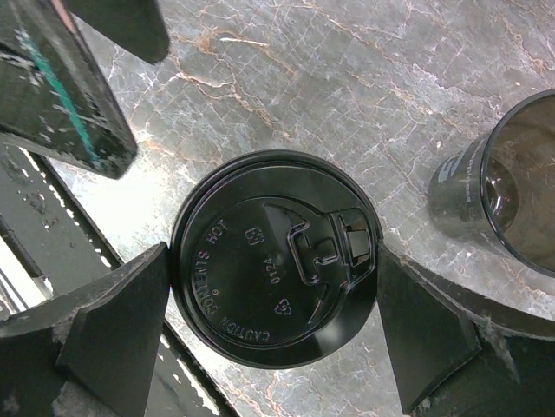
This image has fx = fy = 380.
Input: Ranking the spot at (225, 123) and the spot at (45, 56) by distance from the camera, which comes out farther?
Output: spot at (225, 123)
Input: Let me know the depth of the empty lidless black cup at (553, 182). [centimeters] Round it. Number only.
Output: 23
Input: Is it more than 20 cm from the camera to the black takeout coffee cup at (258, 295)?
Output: No
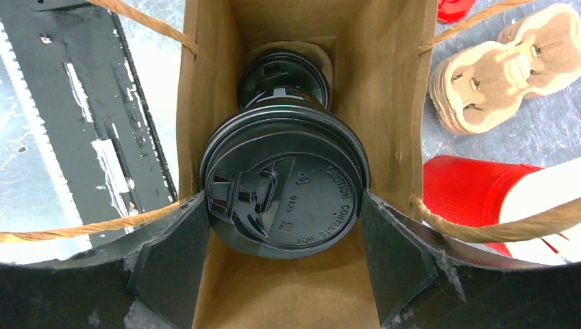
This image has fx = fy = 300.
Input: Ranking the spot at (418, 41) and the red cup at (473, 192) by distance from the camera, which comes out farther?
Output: red cup at (473, 192)
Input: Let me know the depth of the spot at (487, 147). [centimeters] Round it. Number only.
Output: 47
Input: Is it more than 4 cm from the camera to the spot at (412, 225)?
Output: Yes
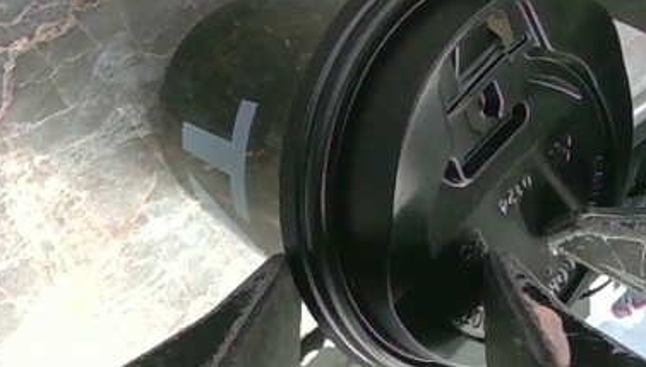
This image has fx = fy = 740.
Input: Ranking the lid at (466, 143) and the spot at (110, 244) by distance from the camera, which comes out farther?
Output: spot at (110, 244)
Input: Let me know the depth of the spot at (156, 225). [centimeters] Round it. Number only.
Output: 22
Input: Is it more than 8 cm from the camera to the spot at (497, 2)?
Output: Yes
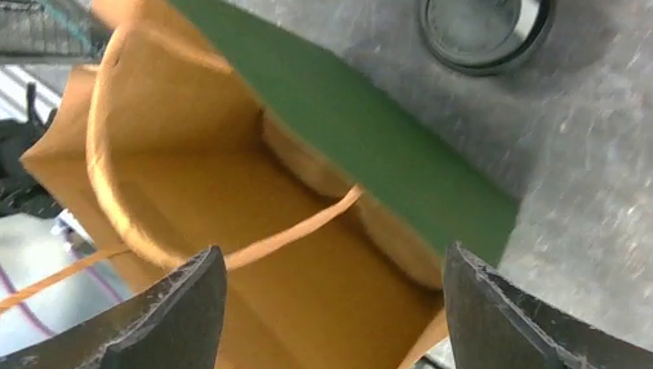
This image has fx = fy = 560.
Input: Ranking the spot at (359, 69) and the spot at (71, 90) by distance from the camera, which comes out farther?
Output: spot at (359, 69)
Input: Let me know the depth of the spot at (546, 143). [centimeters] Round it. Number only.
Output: 44
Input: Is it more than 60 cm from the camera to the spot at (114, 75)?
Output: No
